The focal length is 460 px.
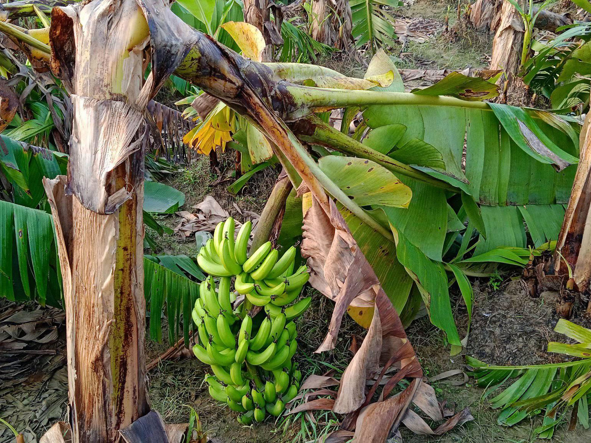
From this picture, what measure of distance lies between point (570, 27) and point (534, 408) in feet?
6.74

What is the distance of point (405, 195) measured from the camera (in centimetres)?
136

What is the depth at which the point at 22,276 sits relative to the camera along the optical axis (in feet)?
4.70

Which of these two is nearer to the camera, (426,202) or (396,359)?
(396,359)

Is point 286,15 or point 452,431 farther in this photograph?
point 286,15

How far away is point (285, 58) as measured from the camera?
345cm

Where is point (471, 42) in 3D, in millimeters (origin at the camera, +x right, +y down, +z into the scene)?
(1649, -1675, 4402)

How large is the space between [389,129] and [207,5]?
2.53 feet

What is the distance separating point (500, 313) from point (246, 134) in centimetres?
123

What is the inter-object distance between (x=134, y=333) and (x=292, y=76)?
2.96 feet

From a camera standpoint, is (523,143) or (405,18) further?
(405,18)

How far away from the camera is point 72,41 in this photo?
3.16 ft

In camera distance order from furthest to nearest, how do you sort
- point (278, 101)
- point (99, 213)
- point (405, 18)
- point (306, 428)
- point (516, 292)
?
point (405, 18), point (516, 292), point (306, 428), point (278, 101), point (99, 213)

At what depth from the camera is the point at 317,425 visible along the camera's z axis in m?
1.57

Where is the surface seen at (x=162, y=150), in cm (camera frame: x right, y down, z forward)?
(-75, -40, 256)

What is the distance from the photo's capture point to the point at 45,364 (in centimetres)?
190

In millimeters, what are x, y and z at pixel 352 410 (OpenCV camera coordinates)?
(169, 562, 1383)

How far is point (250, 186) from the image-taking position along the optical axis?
3206 millimetres

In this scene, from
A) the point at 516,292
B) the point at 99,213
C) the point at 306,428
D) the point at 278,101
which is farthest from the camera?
the point at 516,292

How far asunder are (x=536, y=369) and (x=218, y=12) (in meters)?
2.54

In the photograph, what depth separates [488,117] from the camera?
1802 mm

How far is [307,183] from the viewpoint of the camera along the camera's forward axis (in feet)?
4.30

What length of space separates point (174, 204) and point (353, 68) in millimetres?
3037
